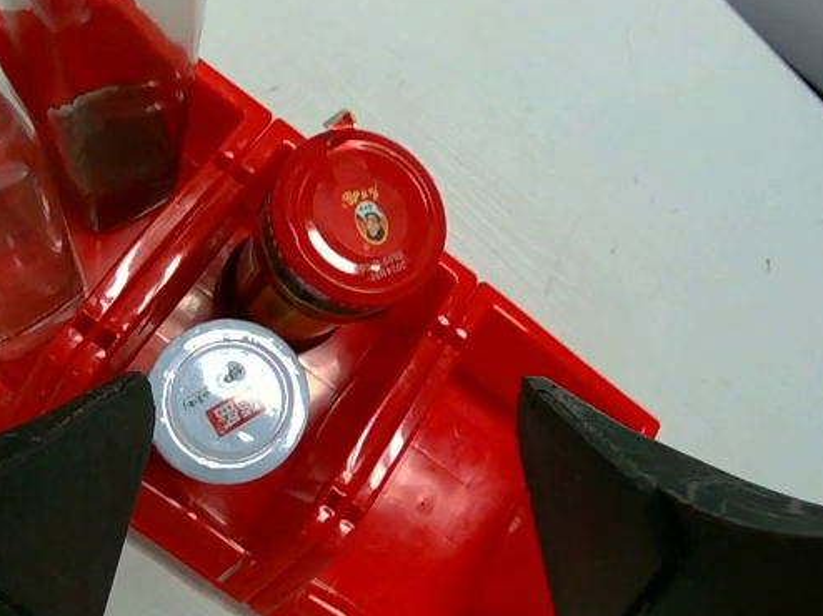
Gripper needs to go left or right to reach the red tray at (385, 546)? Answer: Looks like right.
Does the silver-lidded container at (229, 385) lie on the left-hand or right-hand side of the gripper? Answer: The silver-lidded container? left.
Tell me the gap between the fingertips and the red-capped jar. Answer: 3.4 inches from the fingertips.
Tell me the distance from the viewpoint to the red tray. Answer: The camera is 13.6 inches from the red tray.
How far past the fingertips, in the pointing direction, is the silver-lidded container? Answer: About 2.0 inches along the axis.
